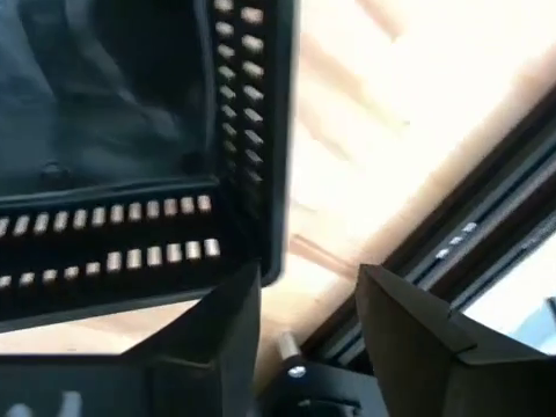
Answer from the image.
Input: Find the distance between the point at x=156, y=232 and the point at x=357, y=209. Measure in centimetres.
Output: Estimated: 10.9 centimetres.
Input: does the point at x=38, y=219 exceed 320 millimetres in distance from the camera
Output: No.
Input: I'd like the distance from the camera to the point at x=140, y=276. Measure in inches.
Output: Maybe 5.5 inches.
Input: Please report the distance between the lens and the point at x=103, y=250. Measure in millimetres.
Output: Looks like 146 millimetres.
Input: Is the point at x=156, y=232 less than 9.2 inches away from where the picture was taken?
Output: Yes.
